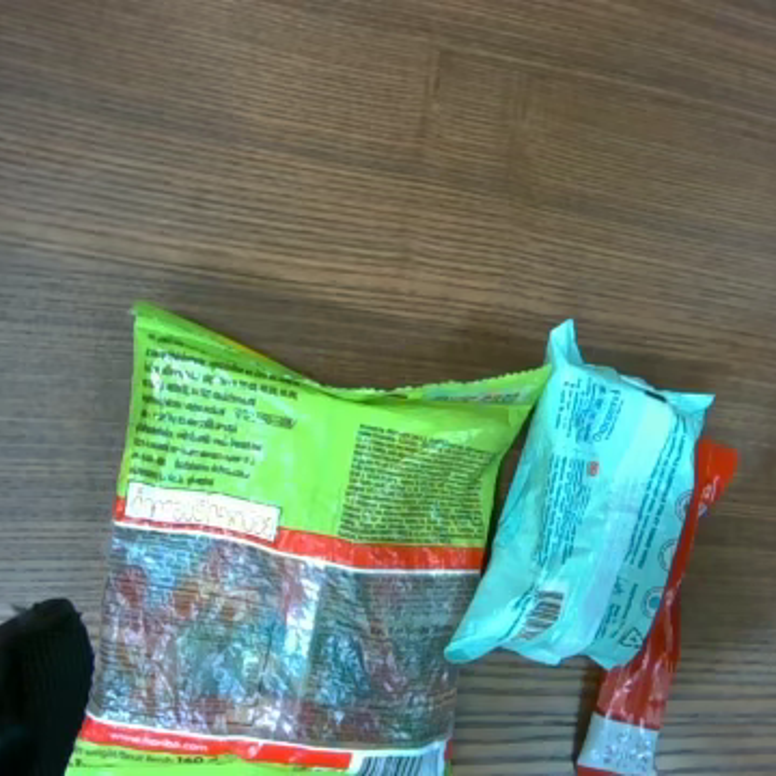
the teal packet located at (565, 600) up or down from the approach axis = down
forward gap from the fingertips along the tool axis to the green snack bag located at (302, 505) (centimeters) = 12
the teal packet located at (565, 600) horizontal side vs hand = right
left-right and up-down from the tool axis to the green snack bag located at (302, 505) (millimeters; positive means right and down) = (-45, 63)
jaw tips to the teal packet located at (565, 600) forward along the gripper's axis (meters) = 0.12
